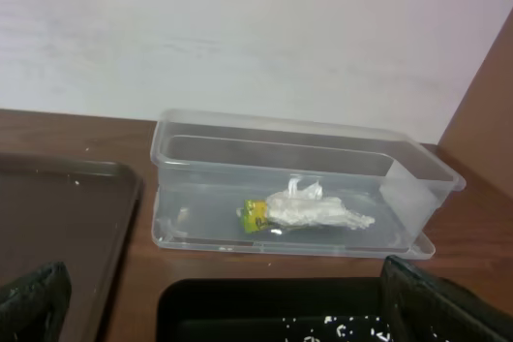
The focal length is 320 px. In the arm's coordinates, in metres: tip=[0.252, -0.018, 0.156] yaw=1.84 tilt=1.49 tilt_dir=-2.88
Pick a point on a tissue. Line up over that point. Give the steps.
Tissue: at (317, 211)
Spot straight below the gripper: below the picture
Gap right in the picture ≈ 0.114 m
Gap up in the picture ≈ 0.202 m
Picture right, in the arm's axes = (cos(yaw), sin(yaw)) = (cos(1.84), sin(1.84)) = (-0.266, 0.964)
Picture up, in the arm's axes = (-sin(yaw), cos(yaw)) = (-0.964, -0.266)
Move = gap right * picture right + gap up * picture up = 0.114 * (-0.266, 0.964) + 0.202 * (-0.964, -0.266) = (-0.225, 0.056) m
Target = tip + move = (0.252, -0.018) + (-0.225, 0.056) = (0.027, 0.038) m
Length of the move = sqrt((-0.225)^2 + 0.056^2) = 0.232 m
Lined up before moving (within 0.02 m)? 0.232 >= 0.02, so no
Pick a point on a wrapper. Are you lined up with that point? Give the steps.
Wrapper: at (254, 215)
Spot straight below the gripper: below the picture
Gap right in the picture ≈ 0.049 m
Gap up in the picture ≈ 0.202 m
Picture right, in the arm's axes = (cos(yaw), sin(yaw)) = (cos(1.84), sin(1.84)) = (-0.266, 0.964)
Picture up, in the arm's axes = (-sin(yaw), cos(yaw)) = (-0.964, -0.266)
Move = gap right * picture right + gap up * picture up = 0.049 * (-0.266, 0.964) + 0.202 * (-0.964, -0.266) = (-0.208, -0.006) m
Target = tip + move = (0.252, -0.018) + (-0.208, -0.006) = (0.044, -0.024) m
Length of the move = sqrt((-0.208)^2 + (-0.006)^2) = 0.208 m
Lined up (within 0.02 m)? 0.208 >= 0.02, so no
